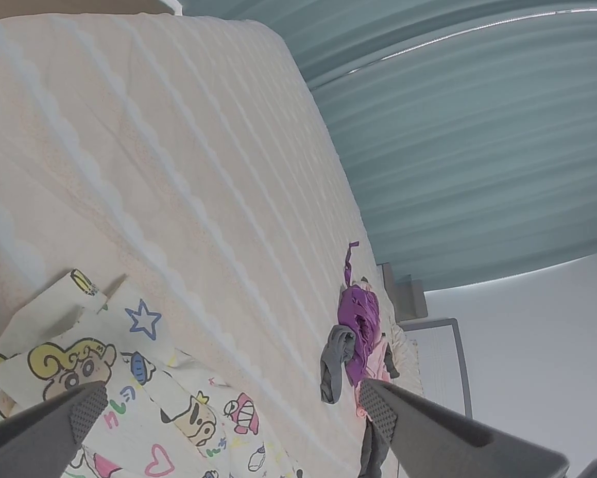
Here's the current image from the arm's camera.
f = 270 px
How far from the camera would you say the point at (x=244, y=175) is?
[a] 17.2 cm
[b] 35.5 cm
[b]
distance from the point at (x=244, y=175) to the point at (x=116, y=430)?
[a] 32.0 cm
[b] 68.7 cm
[a]
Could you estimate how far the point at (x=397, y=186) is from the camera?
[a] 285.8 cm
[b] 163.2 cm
[b]
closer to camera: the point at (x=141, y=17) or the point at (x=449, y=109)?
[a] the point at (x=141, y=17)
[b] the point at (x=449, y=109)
[a]
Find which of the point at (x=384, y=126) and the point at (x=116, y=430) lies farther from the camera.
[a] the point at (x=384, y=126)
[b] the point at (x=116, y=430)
[a]
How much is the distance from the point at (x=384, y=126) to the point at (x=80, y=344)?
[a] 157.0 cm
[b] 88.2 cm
[a]
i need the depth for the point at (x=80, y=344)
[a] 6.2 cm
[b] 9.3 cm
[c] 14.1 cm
[b]
